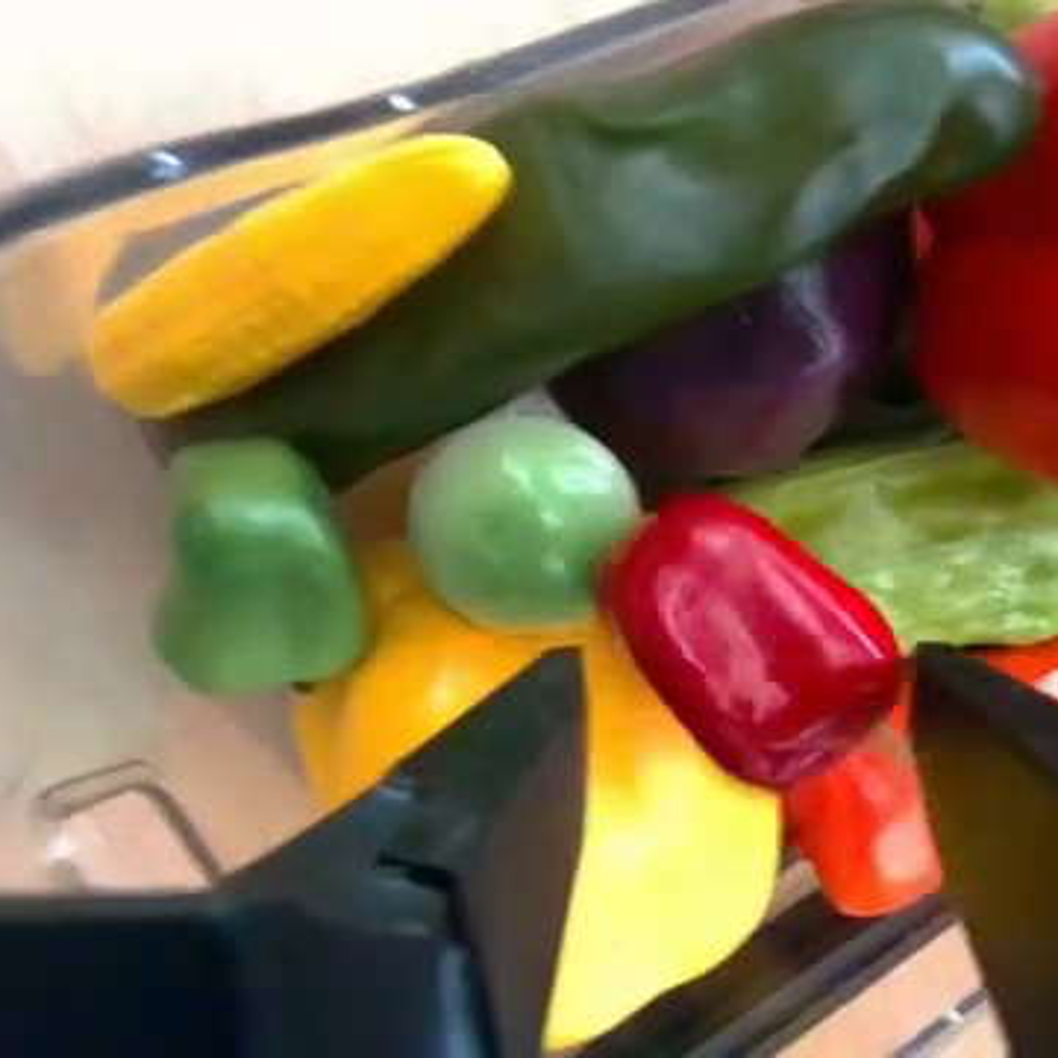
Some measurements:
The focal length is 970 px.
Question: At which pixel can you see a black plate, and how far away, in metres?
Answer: No black plate in view, so I can't say.

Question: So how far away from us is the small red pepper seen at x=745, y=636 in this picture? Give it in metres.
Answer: It's about 0.113 m away.

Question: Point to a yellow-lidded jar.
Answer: I can't see the yellow-lidded jar here.

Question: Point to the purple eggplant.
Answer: x=745, y=371

